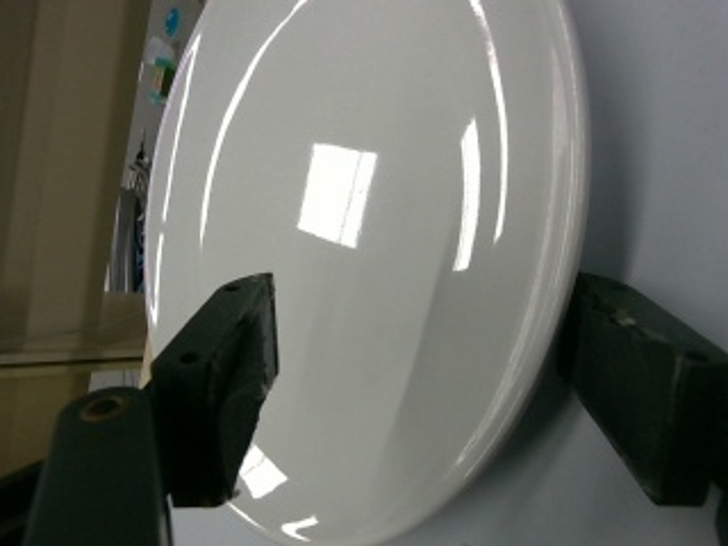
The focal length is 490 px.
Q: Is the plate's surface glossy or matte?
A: Glossy
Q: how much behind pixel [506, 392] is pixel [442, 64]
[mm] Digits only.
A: 28
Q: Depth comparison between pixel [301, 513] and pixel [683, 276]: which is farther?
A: pixel [301, 513]
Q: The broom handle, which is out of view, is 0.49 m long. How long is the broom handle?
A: 0.49 m
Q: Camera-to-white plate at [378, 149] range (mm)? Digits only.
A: 127
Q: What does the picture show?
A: A robot gripper's black jaws are on either side of the rim of a shiny white plate on a pale surface.
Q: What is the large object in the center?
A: A white plate
